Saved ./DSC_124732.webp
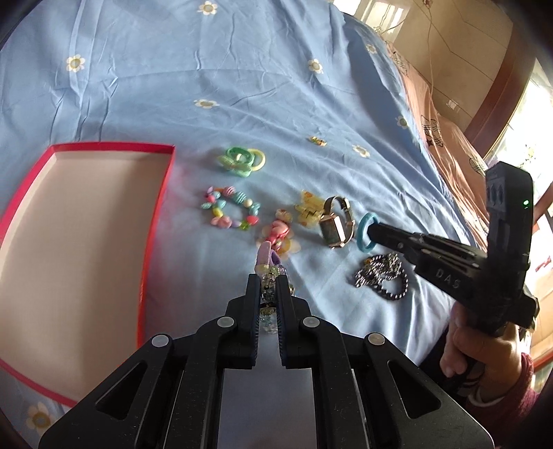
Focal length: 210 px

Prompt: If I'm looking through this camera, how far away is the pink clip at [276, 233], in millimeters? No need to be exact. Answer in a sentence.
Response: The pink clip at [276, 233] appears at a camera distance of 224 millimeters.

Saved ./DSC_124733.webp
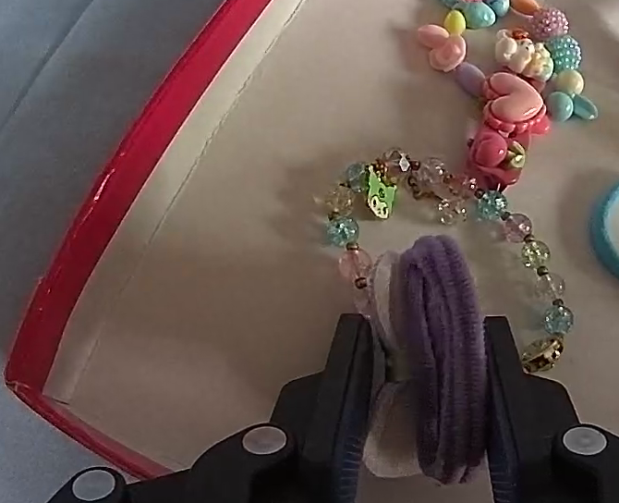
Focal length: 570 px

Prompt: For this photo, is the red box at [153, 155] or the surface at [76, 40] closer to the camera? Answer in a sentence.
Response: Between the red box at [153, 155] and the surface at [76, 40], the one that comes first in depth is the red box at [153, 155].

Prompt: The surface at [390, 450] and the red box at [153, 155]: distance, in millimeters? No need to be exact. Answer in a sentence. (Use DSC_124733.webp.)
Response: The vector from the surface at [390, 450] to the red box at [153, 155] has a length of 86 millimeters.

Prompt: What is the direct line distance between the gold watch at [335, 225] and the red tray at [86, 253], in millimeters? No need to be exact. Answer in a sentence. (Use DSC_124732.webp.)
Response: Measured in 3D, the distance from the gold watch at [335, 225] to the red tray at [86, 253] is 270 millimeters.

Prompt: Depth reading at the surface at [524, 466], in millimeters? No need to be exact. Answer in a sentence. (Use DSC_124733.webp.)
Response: The surface at [524, 466] sits 76 millimeters from the camera.

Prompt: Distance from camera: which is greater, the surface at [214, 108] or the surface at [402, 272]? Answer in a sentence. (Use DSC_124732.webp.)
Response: In terms of distance to the camera, between the surface at [214, 108] and the surface at [402, 272] the larger belongs to the surface at [214, 108].

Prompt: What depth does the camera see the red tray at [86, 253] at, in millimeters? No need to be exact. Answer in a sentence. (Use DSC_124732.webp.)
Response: The camera sees the red tray at [86, 253] at a depth of 154 millimeters.

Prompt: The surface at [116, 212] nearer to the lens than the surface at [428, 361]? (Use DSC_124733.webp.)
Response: Nope

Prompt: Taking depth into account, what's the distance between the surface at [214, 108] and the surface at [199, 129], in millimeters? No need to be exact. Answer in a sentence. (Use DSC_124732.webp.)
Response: The estimated distance from the surface at [199, 129] to the surface at [214, 108] is 99 millimeters.

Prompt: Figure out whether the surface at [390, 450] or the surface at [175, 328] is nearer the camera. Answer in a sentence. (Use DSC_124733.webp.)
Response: Of the surface at [390, 450] and the surface at [175, 328], the one nearer the lens is the surface at [390, 450].

